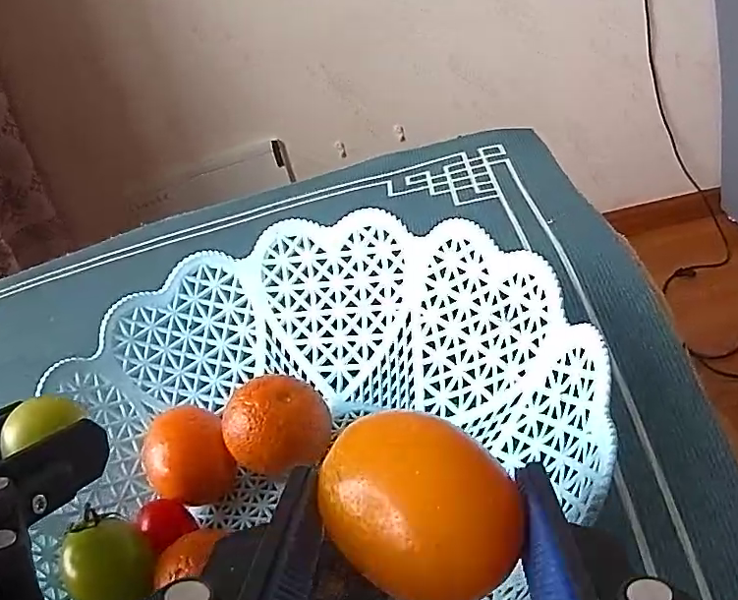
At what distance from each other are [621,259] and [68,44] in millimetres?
1357

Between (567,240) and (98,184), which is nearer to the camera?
(567,240)

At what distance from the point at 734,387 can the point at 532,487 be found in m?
1.188

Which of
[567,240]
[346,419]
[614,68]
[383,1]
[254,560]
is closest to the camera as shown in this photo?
[254,560]

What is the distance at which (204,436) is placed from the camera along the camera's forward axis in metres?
0.215

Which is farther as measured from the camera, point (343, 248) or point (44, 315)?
point (44, 315)

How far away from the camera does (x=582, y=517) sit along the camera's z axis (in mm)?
127

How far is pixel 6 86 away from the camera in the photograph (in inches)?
47.87

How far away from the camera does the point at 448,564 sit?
0.316 ft

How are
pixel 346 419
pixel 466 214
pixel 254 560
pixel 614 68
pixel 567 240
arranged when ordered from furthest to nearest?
pixel 614 68
pixel 466 214
pixel 567 240
pixel 346 419
pixel 254 560

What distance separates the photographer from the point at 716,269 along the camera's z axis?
1.346m

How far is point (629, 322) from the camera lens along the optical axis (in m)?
0.248

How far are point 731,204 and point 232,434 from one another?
5.368 feet

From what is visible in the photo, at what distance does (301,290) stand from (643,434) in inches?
6.11

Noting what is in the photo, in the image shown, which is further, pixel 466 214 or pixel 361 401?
pixel 466 214

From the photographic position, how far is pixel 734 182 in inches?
54.57

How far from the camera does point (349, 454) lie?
0.111 metres

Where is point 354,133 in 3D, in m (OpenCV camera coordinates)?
(-0.038, -0.391, 1.384)

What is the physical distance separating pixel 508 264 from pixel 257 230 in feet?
0.812

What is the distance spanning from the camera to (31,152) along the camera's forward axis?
131.8 cm

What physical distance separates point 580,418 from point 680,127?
1.534 metres

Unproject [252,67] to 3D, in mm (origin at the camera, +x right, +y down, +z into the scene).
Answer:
(-269, -523, 1279)

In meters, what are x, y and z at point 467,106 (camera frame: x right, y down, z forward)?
(0.225, -0.456, 1.360)
